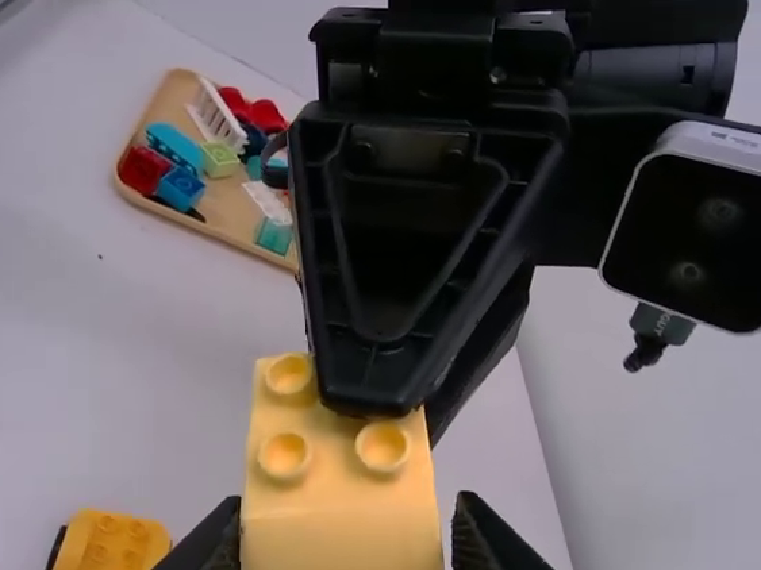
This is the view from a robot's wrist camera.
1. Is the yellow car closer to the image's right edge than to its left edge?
no
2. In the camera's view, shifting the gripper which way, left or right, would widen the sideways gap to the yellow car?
right
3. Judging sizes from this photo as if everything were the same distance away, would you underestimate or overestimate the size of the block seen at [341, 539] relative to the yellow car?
overestimate
